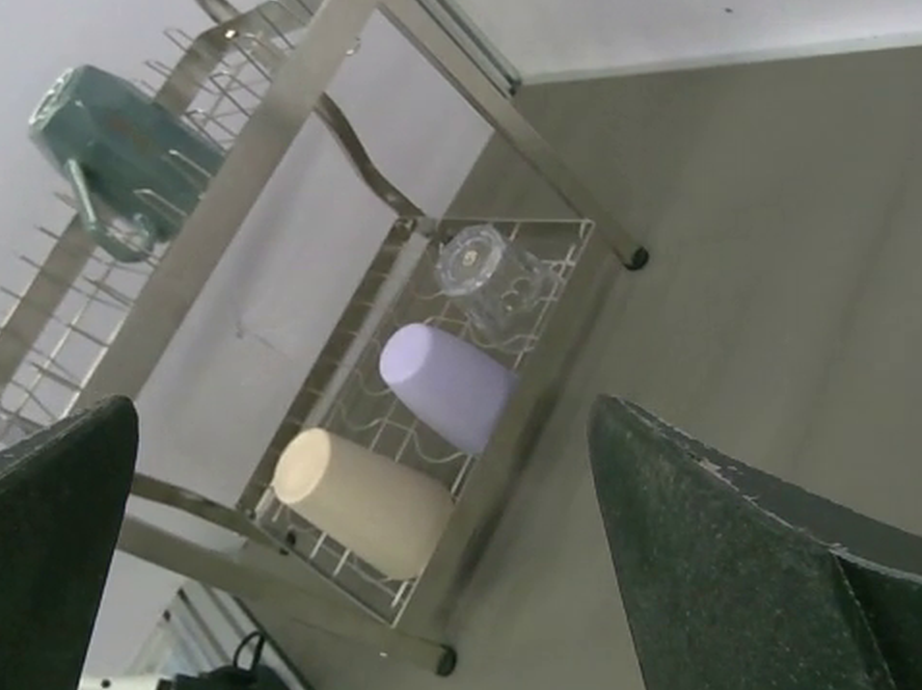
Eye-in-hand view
[INFO] left/right shift for the teal mug: 6.4 inches left
[INFO] left/right shift for the rack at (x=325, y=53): 1.2 inches left
[INFO] left/right shift for the lavender tumbler at (x=448, y=384): 2.2 inches right
[INFO] fingertip distance (the beige tumbler at (x=363, y=500)): 16.4 inches
